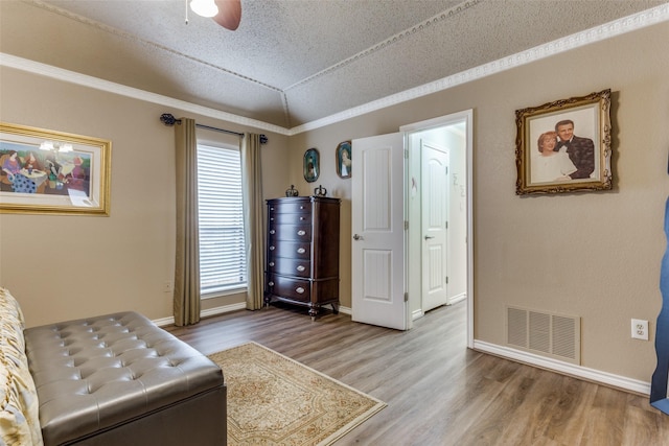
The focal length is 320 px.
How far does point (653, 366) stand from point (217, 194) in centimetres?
437

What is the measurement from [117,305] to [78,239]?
761 mm

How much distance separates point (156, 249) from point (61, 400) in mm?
2611

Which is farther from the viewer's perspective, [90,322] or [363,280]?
[363,280]

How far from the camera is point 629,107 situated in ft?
7.39

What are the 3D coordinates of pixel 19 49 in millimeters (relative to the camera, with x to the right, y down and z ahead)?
(-2667, -1468, 2709)

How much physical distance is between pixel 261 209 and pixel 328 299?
1.53 metres

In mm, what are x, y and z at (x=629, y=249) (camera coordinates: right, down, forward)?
(2074, 184, 2248)

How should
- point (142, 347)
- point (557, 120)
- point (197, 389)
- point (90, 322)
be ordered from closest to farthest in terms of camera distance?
point (197, 389) < point (142, 347) < point (90, 322) < point (557, 120)

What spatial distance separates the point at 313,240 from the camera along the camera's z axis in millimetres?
3881

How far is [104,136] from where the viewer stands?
127 inches

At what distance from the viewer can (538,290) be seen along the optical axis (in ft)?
8.59

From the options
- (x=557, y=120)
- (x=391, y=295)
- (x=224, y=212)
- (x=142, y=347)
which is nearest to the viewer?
(x=142, y=347)

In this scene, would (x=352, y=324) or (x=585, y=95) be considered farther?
(x=352, y=324)

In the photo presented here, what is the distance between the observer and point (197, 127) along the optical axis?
3.89m

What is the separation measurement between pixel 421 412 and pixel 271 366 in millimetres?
1213

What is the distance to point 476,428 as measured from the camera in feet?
5.94

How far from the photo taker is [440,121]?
3244 millimetres

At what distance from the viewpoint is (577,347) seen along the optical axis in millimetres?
2428

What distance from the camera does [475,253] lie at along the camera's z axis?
117 inches

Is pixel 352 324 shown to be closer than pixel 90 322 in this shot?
No

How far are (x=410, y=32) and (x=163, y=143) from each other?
2.84 meters

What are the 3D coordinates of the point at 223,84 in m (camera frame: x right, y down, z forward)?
(-1.28, -1.60, 3.68)
